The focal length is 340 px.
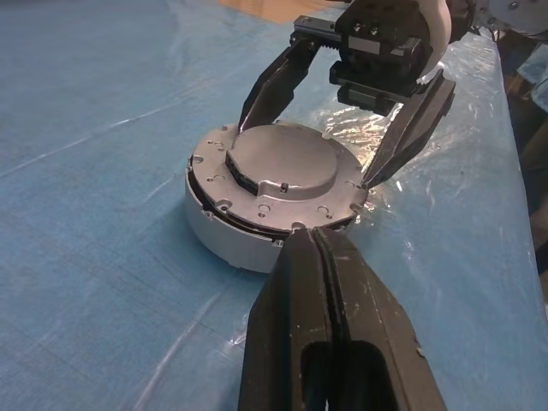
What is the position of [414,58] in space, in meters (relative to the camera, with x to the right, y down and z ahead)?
(0.071, -0.078, 0.171)

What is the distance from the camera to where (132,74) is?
315 mm

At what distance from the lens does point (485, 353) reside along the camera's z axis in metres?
0.163

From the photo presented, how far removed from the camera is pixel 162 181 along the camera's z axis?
0.211 m

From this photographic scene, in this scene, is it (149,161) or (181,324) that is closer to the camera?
(181,324)

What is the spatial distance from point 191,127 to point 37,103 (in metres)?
0.119

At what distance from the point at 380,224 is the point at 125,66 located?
0.285 meters

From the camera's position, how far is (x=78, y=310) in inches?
5.61

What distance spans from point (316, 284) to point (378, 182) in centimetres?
10.7

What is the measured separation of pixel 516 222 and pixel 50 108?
36.7cm

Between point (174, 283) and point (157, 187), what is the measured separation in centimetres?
7.2

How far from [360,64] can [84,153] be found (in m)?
0.184

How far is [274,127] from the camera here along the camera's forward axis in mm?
186

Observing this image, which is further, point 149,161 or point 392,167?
point 149,161

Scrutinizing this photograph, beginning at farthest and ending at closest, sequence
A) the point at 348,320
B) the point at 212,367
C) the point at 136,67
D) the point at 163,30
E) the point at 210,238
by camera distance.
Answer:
the point at 163,30 > the point at 136,67 > the point at 210,238 > the point at 212,367 > the point at 348,320

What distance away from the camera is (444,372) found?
15.1 cm

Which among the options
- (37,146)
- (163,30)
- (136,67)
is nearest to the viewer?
(37,146)

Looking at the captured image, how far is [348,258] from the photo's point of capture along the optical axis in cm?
7.7

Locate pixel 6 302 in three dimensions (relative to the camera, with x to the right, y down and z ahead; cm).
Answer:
(-11.5, 3.9, 14.0)

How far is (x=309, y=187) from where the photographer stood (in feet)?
0.510

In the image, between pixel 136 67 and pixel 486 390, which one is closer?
pixel 486 390

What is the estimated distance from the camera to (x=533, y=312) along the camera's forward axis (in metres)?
0.189

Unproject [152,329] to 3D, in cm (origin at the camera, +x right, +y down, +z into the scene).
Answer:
(-5.3, 5.1, 14.3)
